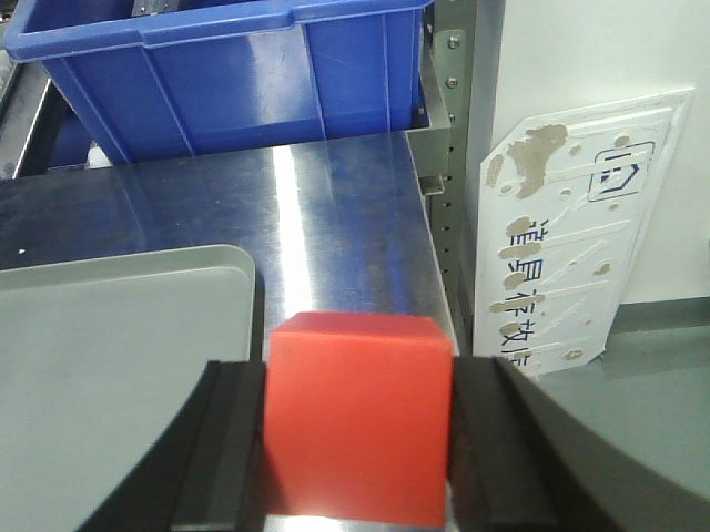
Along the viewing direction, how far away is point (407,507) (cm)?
I'd say 9.6 centimetres.
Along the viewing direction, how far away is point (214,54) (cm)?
I'd say 46.6 centimetres.
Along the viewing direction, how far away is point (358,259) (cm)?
I'd say 42.4 centimetres.
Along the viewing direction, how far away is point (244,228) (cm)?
I'd say 45.9 centimetres.
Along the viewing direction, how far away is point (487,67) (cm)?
I'd say 74.6 centimetres.
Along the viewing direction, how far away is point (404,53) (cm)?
I'd say 48.5 centimetres.
